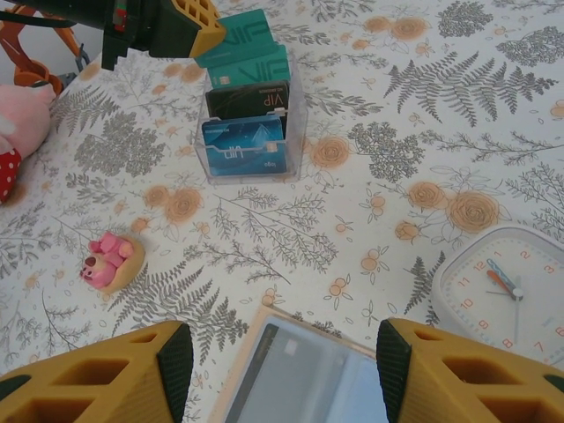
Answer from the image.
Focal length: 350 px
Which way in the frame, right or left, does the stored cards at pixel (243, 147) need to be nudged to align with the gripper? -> Right
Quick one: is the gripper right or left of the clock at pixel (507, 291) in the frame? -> Left
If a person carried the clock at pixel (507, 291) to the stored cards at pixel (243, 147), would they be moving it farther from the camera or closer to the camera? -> Farther
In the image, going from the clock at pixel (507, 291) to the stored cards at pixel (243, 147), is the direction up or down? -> Up
